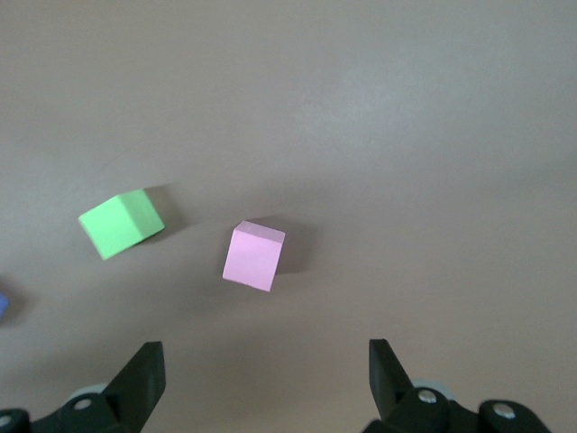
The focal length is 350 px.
Prompt: to reach the green block near (124, 220) the gripper should move how much each direction in its frame
[A] 18 cm left, 3 cm down, 26 cm forward [B] 18 cm right, 3 cm up, 26 cm forward [C] 18 cm right, 3 cm down, 26 cm forward [D] 18 cm left, 3 cm up, 26 cm forward
Response: [D]

Prompt: does the pink block near (255, 247) fall within 40 cm of gripper tips
[A] Yes [B] No
Response: [A]

